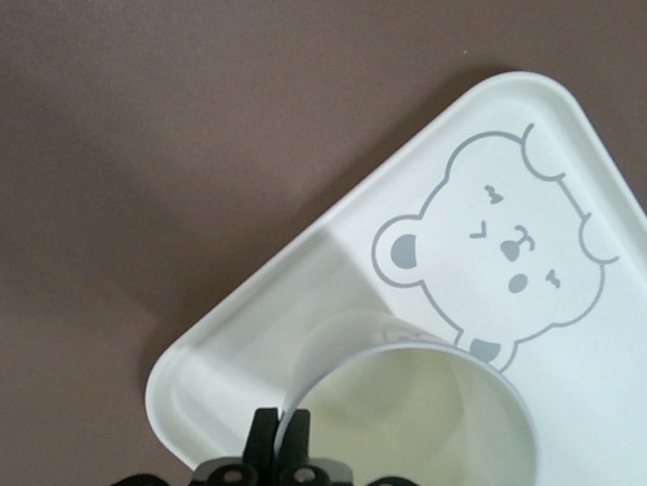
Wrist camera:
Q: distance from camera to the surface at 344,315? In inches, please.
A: around 8.5 inches
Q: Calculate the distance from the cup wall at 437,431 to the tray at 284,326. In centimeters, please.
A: around 7.5 centimeters
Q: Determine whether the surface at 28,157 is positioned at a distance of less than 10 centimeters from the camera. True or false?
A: false
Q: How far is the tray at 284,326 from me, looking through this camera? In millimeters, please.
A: around 212 millimeters
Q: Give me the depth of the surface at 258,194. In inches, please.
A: around 8.1 inches
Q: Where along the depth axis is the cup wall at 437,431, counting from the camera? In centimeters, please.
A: around 19.1 centimeters
